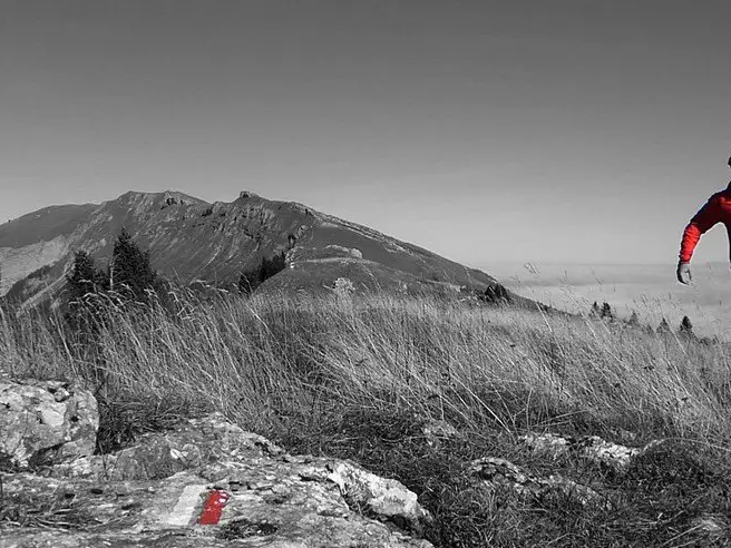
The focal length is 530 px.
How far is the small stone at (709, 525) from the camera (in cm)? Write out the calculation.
Edge pixels: (691, 523), (724, 527)
True size ≈ 15.3 cm
Size in the image = √((724 − 691)² + (527 − 523)²) = 33 px
Depth = focal length × true size ÷ size in the image = 530 × 15.3 ÷ 33 = 245.7 cm
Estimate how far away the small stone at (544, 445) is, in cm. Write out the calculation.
Edge pixels: (519, 439), (570, 448)
True size ≈ 33.4 cm
Size in the image = √((570 − 519)² + (448 − 439)²) = 52 px
Depth = focal length × true size ÷ size in the image = 530 × 33.4 ÷ 52 = 340.4 cm
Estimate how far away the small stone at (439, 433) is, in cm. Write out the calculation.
Edge pixels: (421, 431), (458, 431)
True size ≈ 24.6 cm
Size in the image = 458 − 421 = 37 px
Depth = focal length × true size ÷ size in the image = 530 × 24.6 ÷ 37 = 352.4 cm
